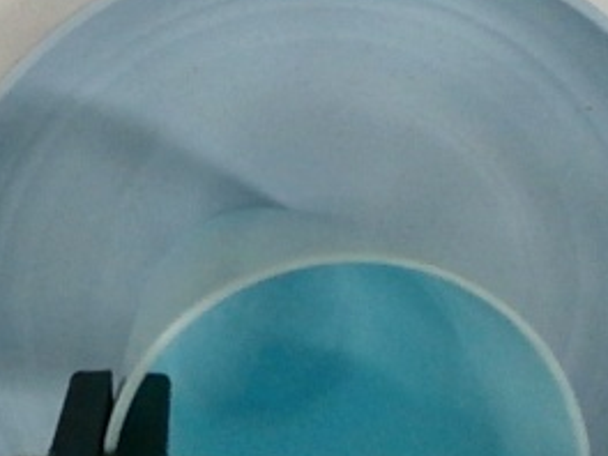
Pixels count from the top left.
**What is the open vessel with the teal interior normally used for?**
Holding drinks or food

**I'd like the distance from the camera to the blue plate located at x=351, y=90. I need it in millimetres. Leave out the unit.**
220

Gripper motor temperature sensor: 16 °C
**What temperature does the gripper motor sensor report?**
The gripper motor sensor reports a temperature of 16 °C.

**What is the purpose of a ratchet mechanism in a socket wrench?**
To allow turning force in one direction only

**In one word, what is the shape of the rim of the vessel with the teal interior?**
Round

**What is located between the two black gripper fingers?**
The rim of the teal-lined vessel

